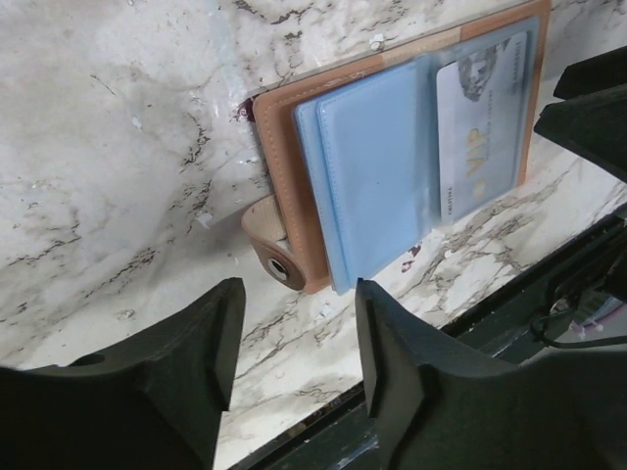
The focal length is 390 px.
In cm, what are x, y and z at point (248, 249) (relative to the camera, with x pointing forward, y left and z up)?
(17.5, 3.1, -0.4)

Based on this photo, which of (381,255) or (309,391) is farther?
(309,391)

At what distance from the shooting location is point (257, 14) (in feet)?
0.43

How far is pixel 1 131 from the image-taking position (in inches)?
4.41

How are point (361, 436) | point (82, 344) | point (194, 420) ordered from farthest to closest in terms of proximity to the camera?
1. point (361, 436)
2. point (82, 344)
3. point (194, 420)

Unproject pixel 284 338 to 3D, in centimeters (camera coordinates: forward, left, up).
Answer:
(21.6, 1.8, -5.5)

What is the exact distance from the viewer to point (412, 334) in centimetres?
9.0

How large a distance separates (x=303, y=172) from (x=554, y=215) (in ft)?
0.79

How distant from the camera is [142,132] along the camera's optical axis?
0.428 ft

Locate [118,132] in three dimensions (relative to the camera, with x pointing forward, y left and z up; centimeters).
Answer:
(12.7, 6.6, 3.6)

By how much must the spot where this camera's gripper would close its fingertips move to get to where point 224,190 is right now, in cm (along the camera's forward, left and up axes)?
(0.6, 3.0, 3.9)

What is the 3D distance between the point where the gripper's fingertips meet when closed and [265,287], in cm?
4.6

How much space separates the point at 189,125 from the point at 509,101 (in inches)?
6.21

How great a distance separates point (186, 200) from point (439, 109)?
11.8 centimetres

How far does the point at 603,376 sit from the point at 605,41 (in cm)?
28.0

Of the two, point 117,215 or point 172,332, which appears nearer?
point 172,332

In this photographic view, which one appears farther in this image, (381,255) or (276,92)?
(381,255)

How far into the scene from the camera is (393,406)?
0.264ft

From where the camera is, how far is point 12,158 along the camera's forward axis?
0.381 ft

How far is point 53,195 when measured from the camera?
126mm

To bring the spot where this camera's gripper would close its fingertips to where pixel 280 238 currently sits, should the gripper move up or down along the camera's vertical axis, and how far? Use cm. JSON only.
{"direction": "up", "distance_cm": 1.9}

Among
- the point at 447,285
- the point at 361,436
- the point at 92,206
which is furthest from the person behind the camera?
the point at 361,436

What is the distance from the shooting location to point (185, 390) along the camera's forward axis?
0.08m

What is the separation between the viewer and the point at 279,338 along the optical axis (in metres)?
0.21

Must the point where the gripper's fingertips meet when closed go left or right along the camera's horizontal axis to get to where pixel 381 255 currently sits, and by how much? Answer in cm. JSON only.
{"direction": "right", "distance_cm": 4.1}

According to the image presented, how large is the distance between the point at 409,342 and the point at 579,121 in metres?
0.13
